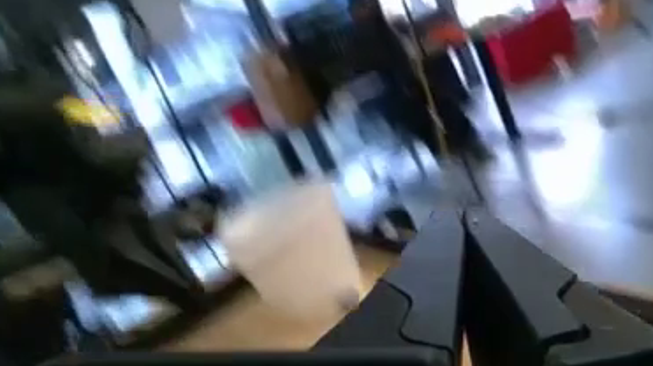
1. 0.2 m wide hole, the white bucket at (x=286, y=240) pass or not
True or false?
true
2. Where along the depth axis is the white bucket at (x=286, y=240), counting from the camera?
60.1 cm
